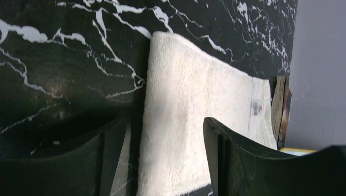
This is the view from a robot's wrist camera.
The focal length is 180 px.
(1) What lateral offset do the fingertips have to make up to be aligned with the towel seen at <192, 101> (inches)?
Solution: Right: 1.2 inches.
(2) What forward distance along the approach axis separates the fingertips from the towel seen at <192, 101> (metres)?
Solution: About 0.039 metres.
